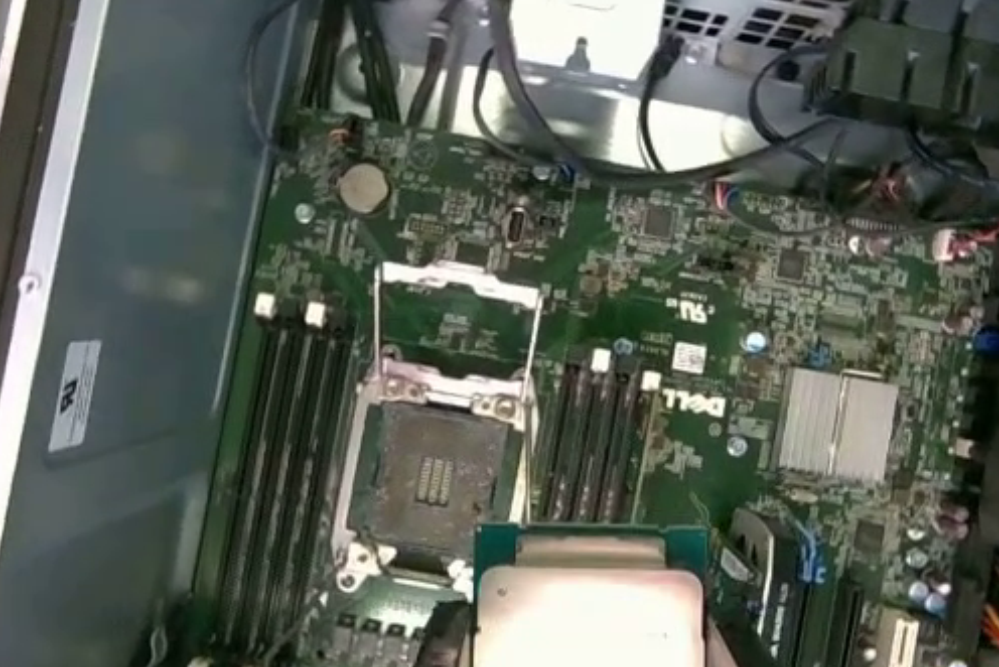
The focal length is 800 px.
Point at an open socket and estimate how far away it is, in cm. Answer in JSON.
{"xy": [430, 464], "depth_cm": 32.9}
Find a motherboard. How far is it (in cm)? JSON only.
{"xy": [707, 264], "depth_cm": 33.3}
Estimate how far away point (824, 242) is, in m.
0.34
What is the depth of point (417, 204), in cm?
33.5
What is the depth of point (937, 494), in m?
0.33
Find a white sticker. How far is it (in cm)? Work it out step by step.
Position in the image: (75, 395)
Endpoints: (64, 451), (85, 342)
Span in pixels = sqrt((85 - 64)^2 + (451 - 342)^2) = 111 px
Real span ≈ 3.1 cm
Depth = focal length * real span / span in pixels = 800 * 3.1 / 111 = 22.3 cm
